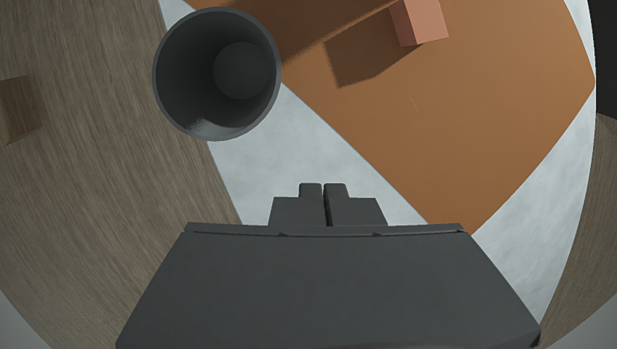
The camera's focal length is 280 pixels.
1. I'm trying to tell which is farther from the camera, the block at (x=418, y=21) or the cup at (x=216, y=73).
The cup.
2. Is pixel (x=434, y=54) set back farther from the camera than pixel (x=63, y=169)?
No.
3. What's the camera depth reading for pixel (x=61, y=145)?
1118 millimetres.
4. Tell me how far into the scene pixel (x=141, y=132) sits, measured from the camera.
1128 millimetres.
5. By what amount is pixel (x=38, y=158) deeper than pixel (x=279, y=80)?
981 millimetres.
